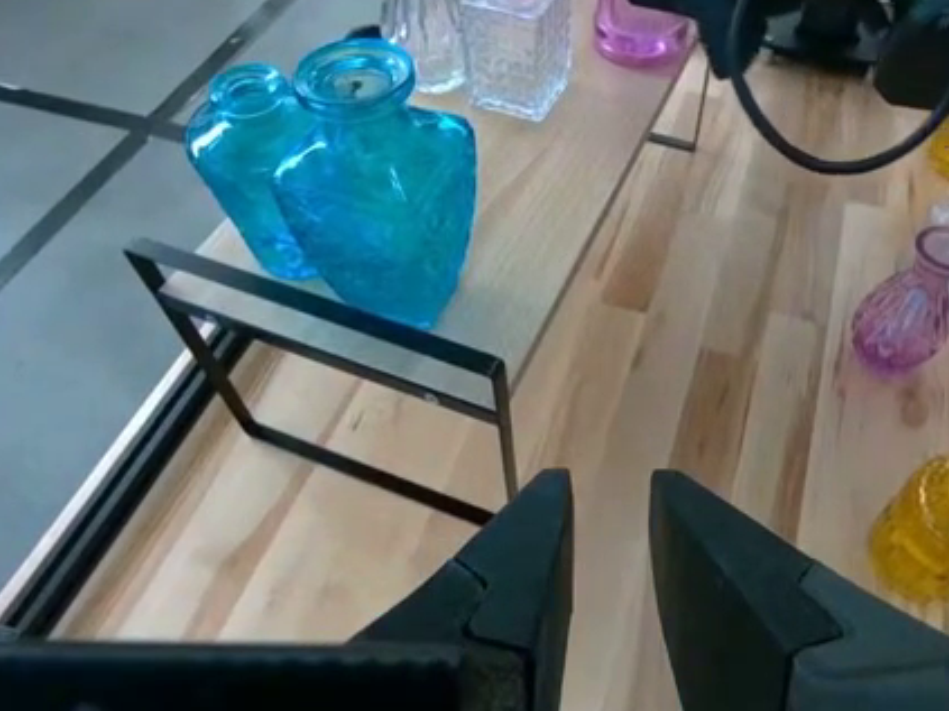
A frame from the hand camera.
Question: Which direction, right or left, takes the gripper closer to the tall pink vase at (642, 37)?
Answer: right

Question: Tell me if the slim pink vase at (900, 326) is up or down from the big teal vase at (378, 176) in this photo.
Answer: down

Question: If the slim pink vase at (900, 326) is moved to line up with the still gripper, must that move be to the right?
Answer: no

